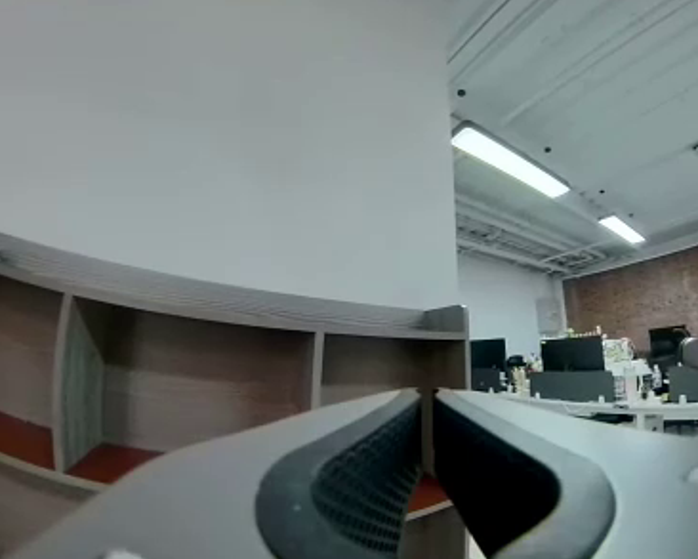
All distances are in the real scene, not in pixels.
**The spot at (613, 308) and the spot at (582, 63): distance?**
4529 mm

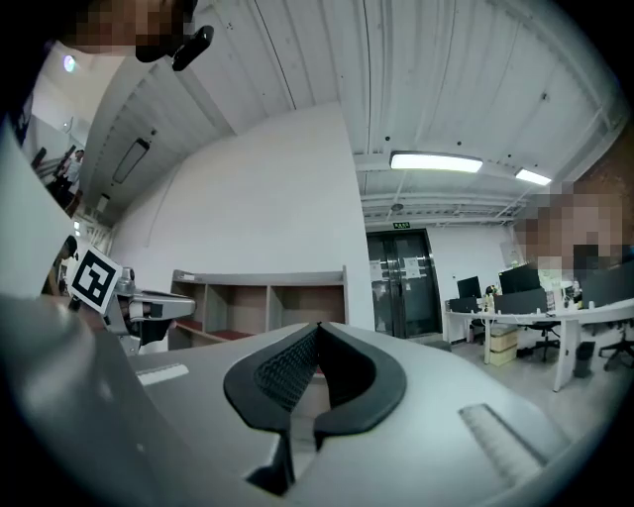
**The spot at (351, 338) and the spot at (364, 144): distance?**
2121 mm

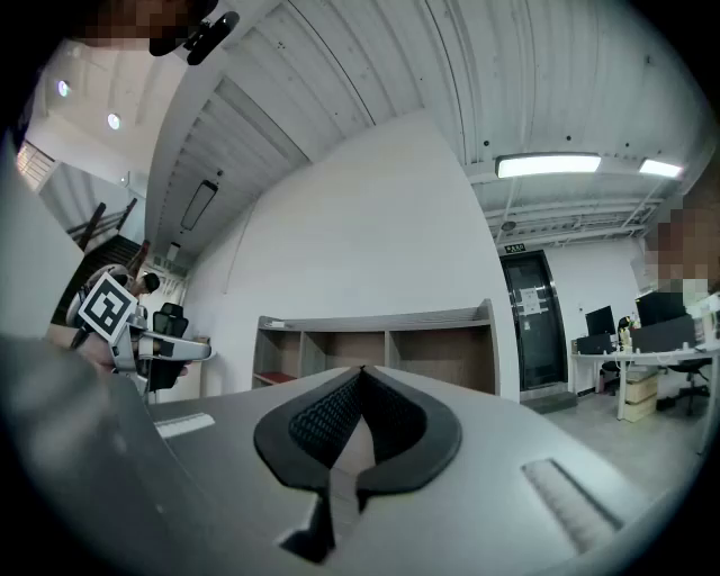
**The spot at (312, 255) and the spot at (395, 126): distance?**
1188 mm

